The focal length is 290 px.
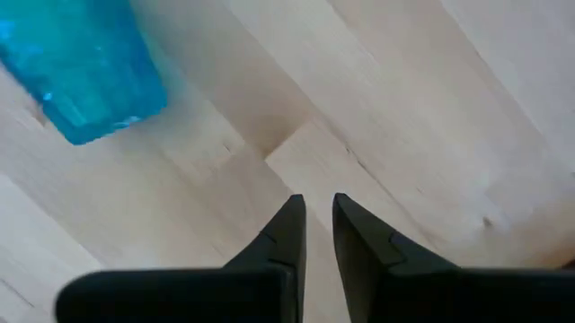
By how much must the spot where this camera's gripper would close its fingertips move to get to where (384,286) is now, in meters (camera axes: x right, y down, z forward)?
(0.010, 0.008, -0.047)

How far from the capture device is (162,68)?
0.18m

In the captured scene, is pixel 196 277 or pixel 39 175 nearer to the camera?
pixel 196 277

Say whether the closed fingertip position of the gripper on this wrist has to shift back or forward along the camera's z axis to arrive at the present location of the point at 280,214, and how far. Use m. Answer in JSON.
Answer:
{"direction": "back", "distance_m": 0.023}

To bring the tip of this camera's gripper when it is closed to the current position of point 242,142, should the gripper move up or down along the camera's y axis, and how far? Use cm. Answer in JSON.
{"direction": "up", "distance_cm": 3.0}

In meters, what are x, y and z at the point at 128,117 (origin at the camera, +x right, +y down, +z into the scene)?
(-0.079, -0.021, 0.145)

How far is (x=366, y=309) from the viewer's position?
0.238 feet

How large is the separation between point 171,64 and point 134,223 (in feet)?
0.37

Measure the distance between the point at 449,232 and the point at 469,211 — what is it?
1.9 centimetres

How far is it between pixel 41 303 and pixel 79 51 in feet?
0.67

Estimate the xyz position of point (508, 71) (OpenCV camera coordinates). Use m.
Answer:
(0.133, -0.053, 0.174)

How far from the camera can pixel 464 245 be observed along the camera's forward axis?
19.6cm

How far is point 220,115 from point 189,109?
20mm

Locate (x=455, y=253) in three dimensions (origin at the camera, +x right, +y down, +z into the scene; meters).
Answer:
(0.114, 0.064, 0.197)

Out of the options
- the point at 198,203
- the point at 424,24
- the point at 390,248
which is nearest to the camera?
the point at 390,248

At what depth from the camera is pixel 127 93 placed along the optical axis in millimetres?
141

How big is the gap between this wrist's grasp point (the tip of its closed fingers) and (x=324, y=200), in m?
0.09

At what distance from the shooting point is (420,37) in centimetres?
17.2

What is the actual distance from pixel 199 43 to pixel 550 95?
0.21m

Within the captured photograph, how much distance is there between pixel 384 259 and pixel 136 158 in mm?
180

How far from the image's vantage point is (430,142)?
0.18m

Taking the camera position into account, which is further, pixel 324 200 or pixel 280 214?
pixel 324 200

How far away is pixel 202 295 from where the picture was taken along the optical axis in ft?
0.12

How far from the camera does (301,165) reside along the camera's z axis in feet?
0.62

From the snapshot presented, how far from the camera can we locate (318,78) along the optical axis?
179 millimetres

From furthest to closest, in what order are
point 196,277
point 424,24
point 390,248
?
1. point 424,24
2. point 390,248
3. point 196,277
